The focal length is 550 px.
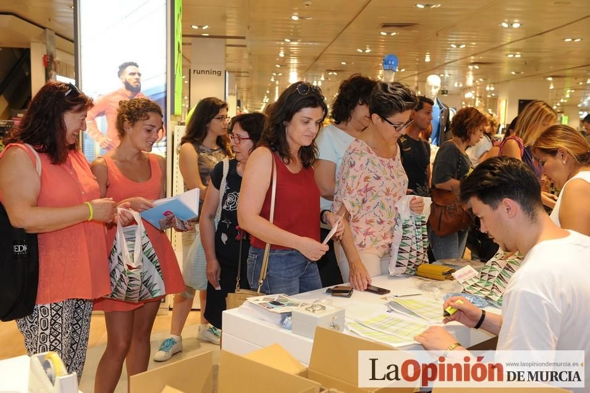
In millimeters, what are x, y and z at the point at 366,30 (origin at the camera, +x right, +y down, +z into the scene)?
(1392, -3250, 10734)

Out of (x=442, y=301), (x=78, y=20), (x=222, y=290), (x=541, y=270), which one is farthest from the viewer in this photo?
(x=78, y=20)

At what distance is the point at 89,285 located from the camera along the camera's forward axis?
233cm

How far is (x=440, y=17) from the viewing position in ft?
30.6

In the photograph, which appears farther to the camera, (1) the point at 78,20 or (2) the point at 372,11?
(2) the point at 372,11

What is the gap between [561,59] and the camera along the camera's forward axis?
14.4 metres

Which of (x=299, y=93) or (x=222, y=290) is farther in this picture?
(x=222, y=290)

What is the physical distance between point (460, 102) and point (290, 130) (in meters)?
23.8

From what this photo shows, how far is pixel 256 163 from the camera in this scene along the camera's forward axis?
2242 mm

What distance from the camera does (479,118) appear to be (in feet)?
15.6

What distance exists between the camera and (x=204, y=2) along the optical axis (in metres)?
8.41

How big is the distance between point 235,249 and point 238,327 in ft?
3.53

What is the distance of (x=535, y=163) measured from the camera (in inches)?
165

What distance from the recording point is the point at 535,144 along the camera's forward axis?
2625 mm

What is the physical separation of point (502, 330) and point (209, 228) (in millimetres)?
2005

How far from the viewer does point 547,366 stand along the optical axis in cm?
137

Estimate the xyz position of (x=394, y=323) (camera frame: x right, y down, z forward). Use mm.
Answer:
(353, 450, 1943)

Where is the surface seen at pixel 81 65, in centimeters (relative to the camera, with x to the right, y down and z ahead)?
(-162, -99, 414)

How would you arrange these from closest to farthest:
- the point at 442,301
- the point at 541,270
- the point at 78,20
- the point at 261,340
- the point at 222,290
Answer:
1. the point at 541,270
2. the point at 261,340
3. the point at 442,301
4. the point at 222,290
5. the point at 78,20

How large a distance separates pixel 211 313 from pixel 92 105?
1.26 m

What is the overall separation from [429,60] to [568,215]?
1321cm

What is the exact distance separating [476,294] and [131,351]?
174cm

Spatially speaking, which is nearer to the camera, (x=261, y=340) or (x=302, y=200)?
(x=261, y=340)
